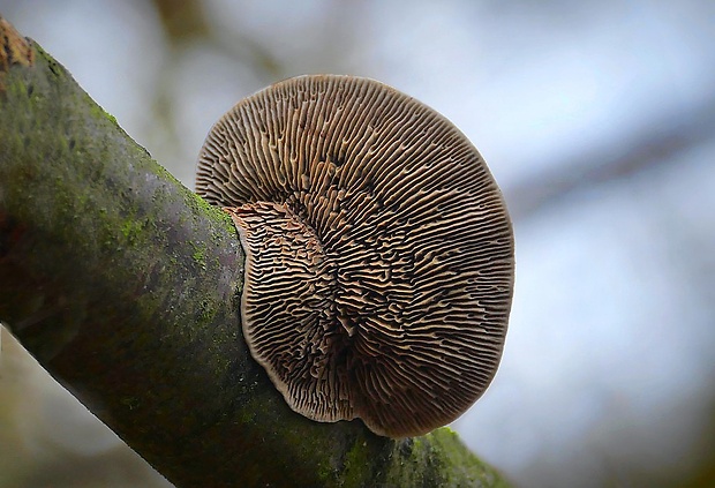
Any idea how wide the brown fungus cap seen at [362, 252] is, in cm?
My estimate is 8.0 cm.
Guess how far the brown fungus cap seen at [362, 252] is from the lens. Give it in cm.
Its depth is about 20.1 cm.
